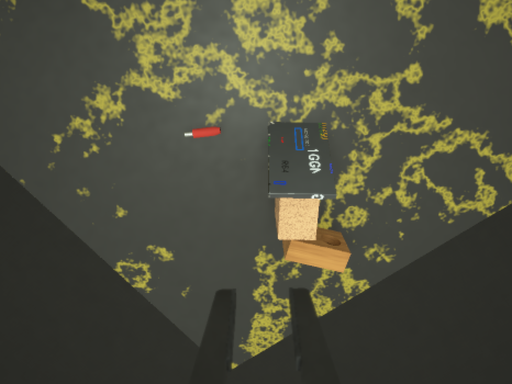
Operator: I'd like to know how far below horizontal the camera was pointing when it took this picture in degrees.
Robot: 69°
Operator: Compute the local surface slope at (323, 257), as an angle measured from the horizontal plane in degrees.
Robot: 0°
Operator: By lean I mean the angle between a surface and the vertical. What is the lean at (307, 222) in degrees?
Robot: 90°
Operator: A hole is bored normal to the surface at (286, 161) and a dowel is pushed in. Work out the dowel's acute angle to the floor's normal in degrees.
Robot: 59°
